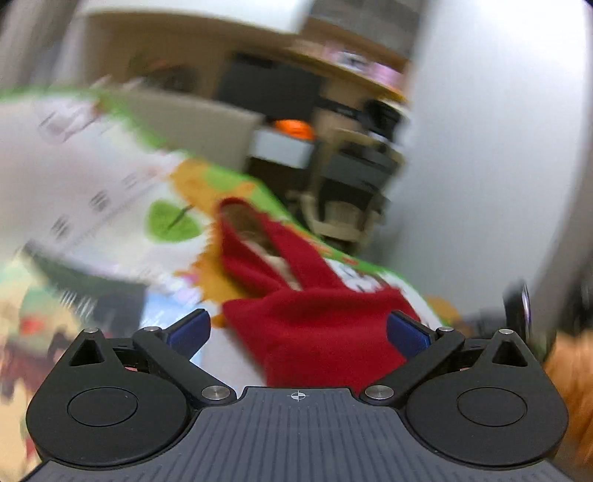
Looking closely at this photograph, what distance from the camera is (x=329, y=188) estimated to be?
4.061 feet

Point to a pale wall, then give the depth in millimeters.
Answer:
[500,148], 912 millimeters

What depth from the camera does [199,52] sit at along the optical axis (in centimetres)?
152.3

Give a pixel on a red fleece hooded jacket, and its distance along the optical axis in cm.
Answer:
(315, 323), 31.9 cm

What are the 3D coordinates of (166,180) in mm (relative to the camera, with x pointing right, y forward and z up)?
(-300, 575, 151)

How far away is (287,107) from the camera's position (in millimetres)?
1673

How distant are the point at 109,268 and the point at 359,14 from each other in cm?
219.6

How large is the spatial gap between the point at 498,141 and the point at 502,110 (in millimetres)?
165

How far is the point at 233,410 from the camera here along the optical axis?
0.175ft

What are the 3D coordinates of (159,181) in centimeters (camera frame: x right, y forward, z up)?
(-30.6, 54.7, 14.3)

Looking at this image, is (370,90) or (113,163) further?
(370,90)

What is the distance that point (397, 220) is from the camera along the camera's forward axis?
1671 mm

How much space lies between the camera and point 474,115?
1.08 meters

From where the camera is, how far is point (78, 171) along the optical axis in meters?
0.34

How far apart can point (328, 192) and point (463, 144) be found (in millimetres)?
758

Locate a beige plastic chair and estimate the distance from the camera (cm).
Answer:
(344, 218), 131.1 cm

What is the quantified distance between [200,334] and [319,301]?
22.4cm

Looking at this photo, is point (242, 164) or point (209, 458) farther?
point (242, 164)

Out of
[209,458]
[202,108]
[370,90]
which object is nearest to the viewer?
[209,458]

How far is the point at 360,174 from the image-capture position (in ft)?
4.12
